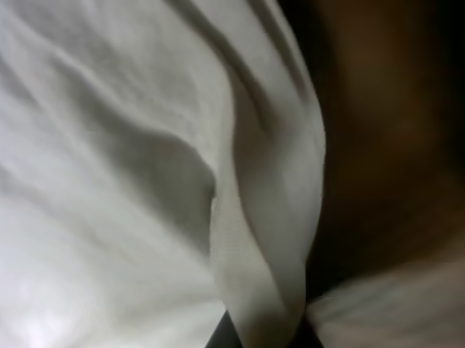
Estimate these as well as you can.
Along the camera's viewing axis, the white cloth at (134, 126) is 0.095 meters out.
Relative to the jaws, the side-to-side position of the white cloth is 0.039 meters left.
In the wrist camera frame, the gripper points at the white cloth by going up.
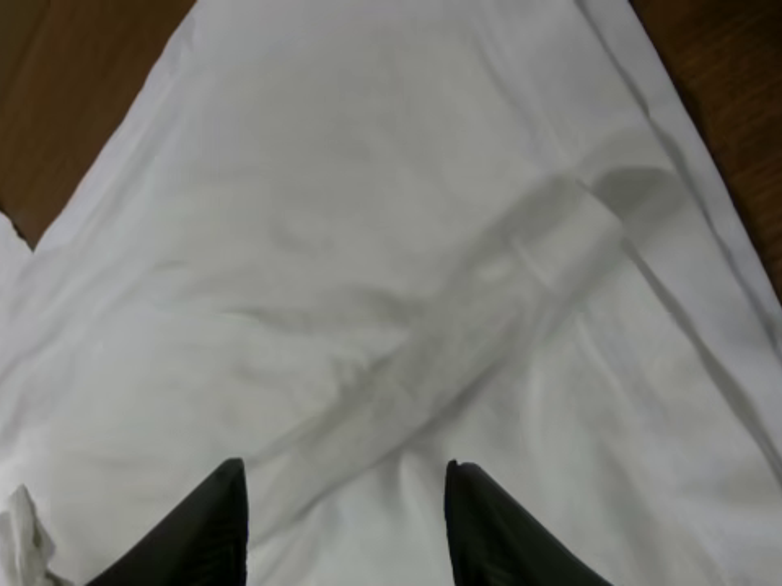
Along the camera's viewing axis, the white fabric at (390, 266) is 0.203 meters out.
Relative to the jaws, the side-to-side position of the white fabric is 0.011 meters right.
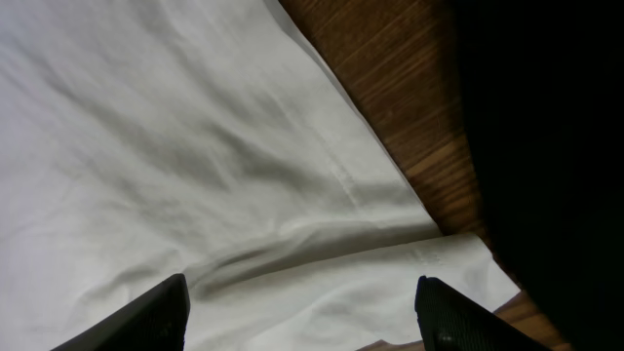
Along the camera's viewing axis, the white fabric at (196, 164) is 0.171 meters out.
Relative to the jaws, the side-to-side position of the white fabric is 0.061 meters left.
